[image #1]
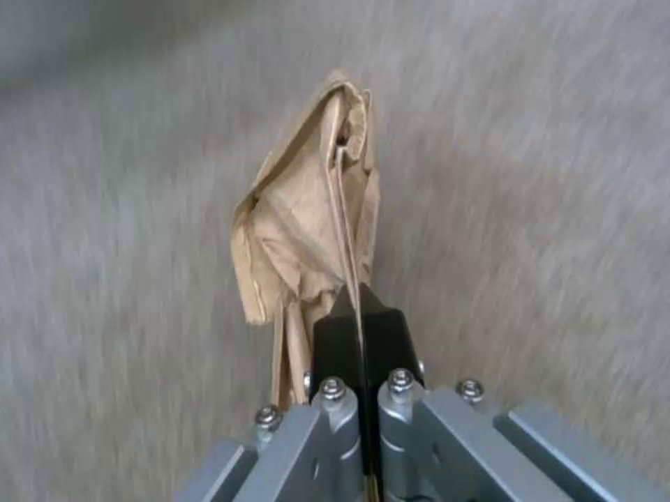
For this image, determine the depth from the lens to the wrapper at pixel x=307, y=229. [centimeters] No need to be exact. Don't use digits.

Fourteen centimetres

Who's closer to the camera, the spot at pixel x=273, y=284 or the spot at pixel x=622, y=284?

The spot at pixel x=273, y=284

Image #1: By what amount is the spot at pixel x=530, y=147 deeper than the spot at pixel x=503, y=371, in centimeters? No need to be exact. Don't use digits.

Six centimetres

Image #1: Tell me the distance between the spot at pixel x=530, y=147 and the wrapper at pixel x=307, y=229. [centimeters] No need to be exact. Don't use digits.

Eighteen centimetres

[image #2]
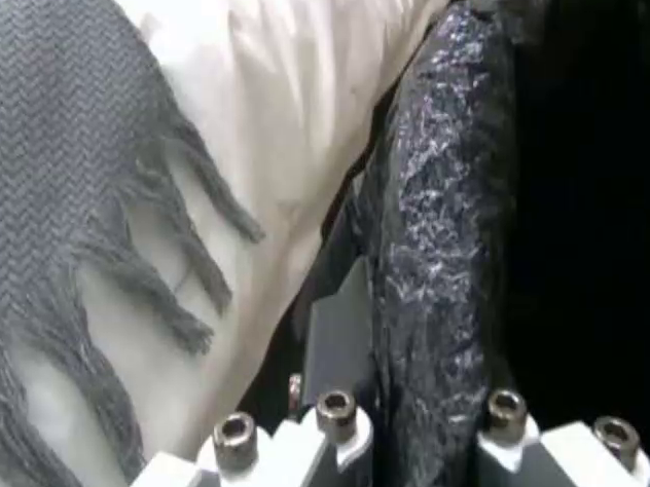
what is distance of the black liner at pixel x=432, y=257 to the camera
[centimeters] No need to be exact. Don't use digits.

Ten centimetres

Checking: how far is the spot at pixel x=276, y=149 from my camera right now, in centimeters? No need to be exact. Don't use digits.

Forty-four centimetres

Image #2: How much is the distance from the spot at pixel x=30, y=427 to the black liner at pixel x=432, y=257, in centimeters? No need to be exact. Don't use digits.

Twenty-three centimetres

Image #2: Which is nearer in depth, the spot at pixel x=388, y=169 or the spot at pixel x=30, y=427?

The spot at pixel x=388, y=169

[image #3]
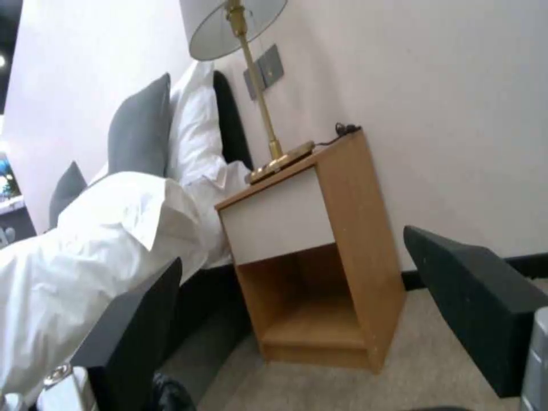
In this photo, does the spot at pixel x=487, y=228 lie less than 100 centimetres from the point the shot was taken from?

Yes

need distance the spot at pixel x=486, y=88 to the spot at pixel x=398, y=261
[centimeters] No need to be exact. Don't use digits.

Forty-two centimetres

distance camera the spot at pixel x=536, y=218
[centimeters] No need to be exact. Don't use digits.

Sixty-eight centimetres

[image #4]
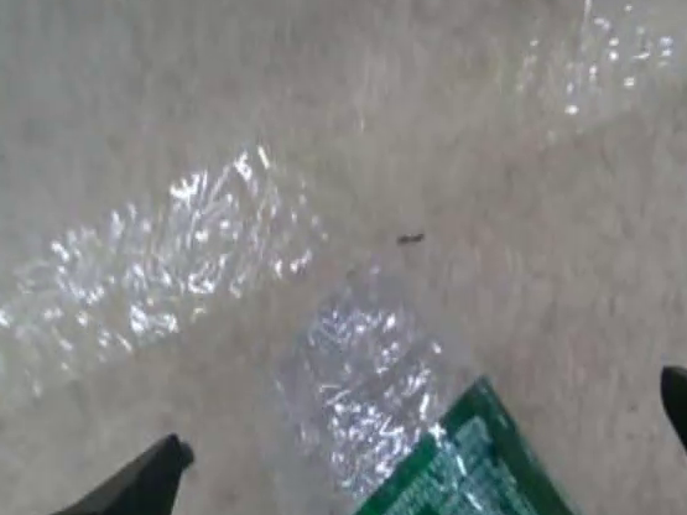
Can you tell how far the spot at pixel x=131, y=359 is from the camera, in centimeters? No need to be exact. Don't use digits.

Twenty centimetres

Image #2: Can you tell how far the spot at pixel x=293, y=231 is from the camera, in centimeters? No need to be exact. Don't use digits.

Forty-six centimetres

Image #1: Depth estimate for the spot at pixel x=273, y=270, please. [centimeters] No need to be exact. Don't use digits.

Fifteen centimetres

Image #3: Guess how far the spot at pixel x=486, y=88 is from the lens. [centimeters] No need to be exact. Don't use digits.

Sixty-eight centimetres

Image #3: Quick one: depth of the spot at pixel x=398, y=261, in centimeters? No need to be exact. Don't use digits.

Eighty-eight centimetres

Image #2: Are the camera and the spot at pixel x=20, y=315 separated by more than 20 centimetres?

Yes

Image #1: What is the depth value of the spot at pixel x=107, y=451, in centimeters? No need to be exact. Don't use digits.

Sixteen centimetres

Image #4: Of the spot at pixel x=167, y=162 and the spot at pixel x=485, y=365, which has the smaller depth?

The spot at pixel x=485, y=365

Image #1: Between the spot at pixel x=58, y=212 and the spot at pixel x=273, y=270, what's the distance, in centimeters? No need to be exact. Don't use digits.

Eighteen centimetres

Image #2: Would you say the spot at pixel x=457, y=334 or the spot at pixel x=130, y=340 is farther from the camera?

The spot at pixel x=130, y=340

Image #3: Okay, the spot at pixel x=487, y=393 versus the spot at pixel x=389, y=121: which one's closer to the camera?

The spot at pixel x=487, y=393

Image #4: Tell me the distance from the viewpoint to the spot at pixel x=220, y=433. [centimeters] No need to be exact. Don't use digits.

Nineteen centimetres

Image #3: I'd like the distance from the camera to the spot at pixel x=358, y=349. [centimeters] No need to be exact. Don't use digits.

Seventy centimetres

